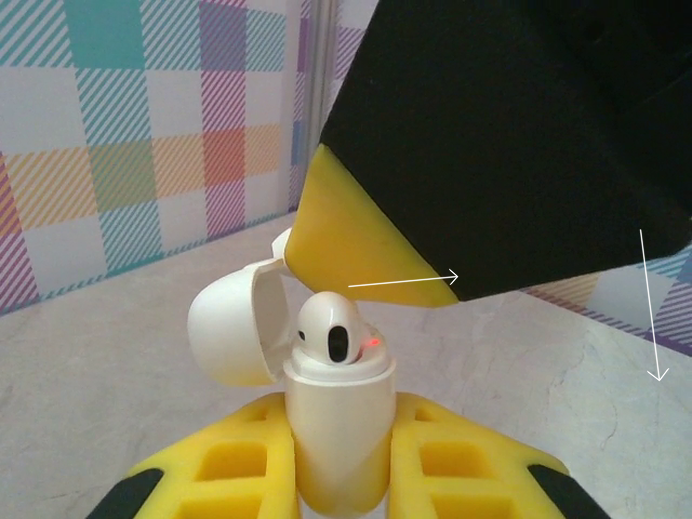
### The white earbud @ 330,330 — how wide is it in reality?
12 millimeters

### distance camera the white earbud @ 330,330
70 millimeters

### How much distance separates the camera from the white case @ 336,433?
68 millimeters

